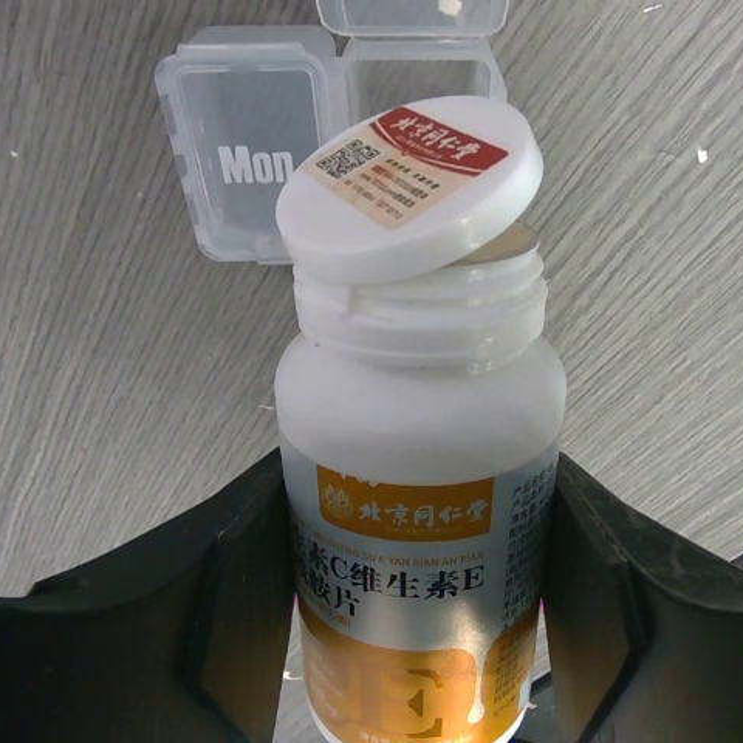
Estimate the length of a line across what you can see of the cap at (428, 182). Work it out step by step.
True size ≈ 3.6 cm
Opposite edges: (284, 240), (534, 140)
Size in the image = √((534 - 284)² + (240 - 140)²) = 269 px
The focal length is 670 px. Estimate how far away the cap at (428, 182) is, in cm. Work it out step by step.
Distance = focal length × true size / size in the image = 670 × 3.6 / 269 = 9.0 cm
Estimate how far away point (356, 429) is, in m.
0.10
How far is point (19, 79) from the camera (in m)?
0.13
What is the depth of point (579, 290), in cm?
16.6
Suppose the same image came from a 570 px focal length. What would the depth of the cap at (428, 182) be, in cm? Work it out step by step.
Distance = focal length × true size / size in the image = 570 × 3.6 / 269 = 7.6 cm
